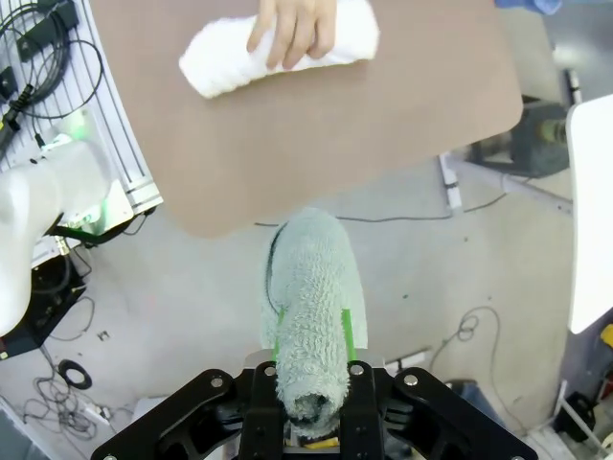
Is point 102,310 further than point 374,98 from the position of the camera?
Yes

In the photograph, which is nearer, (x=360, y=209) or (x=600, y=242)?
(x=600, y=242)

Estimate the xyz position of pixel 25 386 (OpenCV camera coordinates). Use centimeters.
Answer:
(-185.1, 97.2, 158.0)

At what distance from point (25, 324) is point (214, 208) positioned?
1.078m

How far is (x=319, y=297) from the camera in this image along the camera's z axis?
0.419 feet

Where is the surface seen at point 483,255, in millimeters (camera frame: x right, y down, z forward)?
(897, 85, 1620)

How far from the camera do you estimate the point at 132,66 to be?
1.312 feet

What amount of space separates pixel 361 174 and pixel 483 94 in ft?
0.797

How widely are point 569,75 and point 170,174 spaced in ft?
6.517

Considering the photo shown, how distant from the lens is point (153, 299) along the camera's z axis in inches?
58.37

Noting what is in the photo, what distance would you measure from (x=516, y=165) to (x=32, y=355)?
2.642 meters

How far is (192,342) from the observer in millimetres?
1585

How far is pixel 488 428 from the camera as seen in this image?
7.5 cm

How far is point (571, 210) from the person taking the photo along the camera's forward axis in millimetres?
711

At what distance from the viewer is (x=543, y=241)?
1.654 metres

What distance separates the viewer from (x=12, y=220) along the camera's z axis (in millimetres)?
311

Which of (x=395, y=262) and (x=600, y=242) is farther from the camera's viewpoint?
(x=395, y=262)

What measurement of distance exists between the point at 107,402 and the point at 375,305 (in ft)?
5.410

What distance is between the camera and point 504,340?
1873 millimetres

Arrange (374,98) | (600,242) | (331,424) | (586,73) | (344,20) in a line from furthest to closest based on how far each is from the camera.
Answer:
(586,73) > (600,242) > (374,98) > (344,20) > (331,424)

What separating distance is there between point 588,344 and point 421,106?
2909 mm

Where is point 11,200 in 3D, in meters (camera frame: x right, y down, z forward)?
(-0.371, -0.048, 0.322)

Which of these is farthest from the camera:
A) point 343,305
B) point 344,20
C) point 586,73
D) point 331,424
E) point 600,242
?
point 586,73
